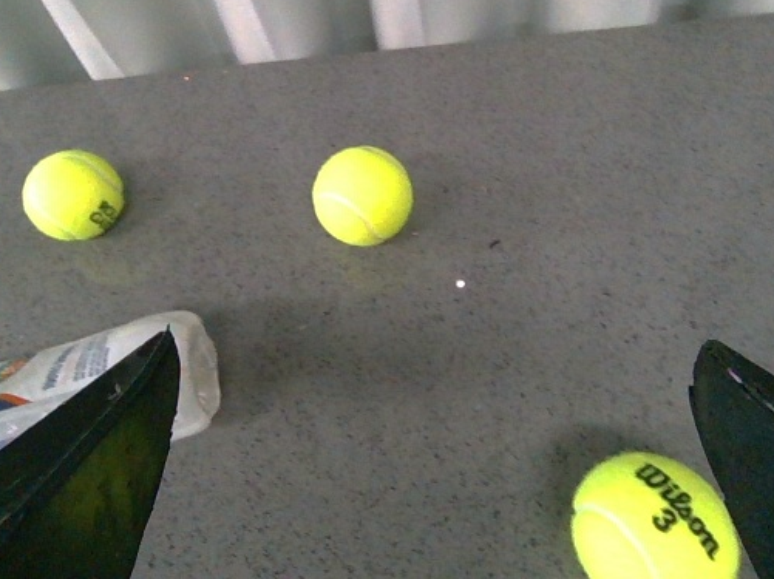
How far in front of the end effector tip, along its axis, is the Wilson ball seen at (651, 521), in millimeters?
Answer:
82
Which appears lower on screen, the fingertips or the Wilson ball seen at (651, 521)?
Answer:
the Wilson ball seen at (651, 521)
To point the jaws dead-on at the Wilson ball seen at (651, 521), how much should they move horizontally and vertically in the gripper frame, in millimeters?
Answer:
109 to the right / 170 down
